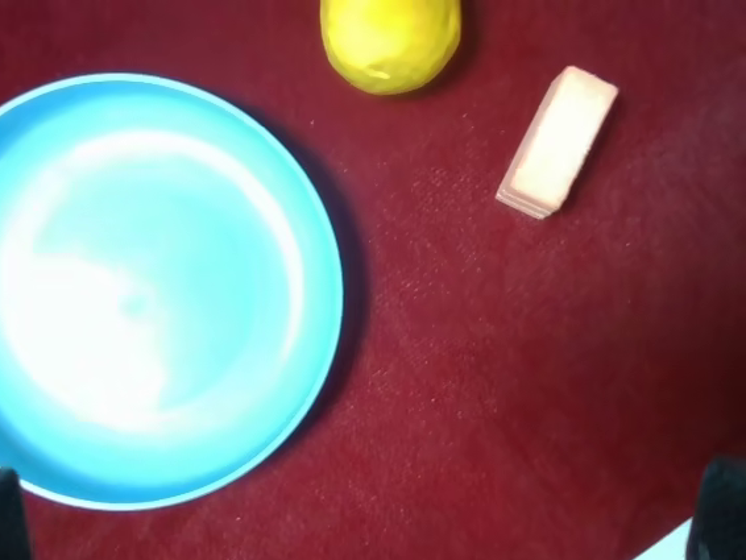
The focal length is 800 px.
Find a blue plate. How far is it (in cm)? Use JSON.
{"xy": [124, 282], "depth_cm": 41.4}
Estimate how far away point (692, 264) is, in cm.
41.4
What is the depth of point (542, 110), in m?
0.396
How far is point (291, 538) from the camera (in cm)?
41.6
